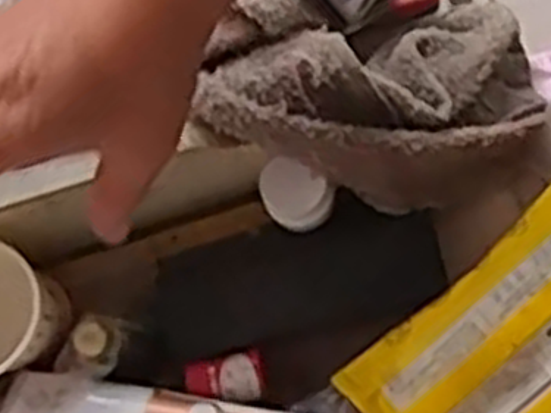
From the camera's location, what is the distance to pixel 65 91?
0.439 metres

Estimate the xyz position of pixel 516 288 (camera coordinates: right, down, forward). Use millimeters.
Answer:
(130, 45, 583)

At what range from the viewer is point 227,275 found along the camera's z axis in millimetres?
618

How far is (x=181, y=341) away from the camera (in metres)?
0.606

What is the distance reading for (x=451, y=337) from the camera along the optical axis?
583 millimetres

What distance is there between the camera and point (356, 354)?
0.599 meters

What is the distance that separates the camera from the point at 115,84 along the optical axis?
441 mm

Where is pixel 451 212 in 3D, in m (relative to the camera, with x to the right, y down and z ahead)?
(0.097, 0.003, 0.600)

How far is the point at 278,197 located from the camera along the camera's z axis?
0.576 meters

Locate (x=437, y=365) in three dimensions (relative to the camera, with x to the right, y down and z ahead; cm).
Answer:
(8.6, 8.4, 58.1)

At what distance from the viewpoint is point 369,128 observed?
553 millimetres

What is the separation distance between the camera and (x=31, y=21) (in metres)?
0.453
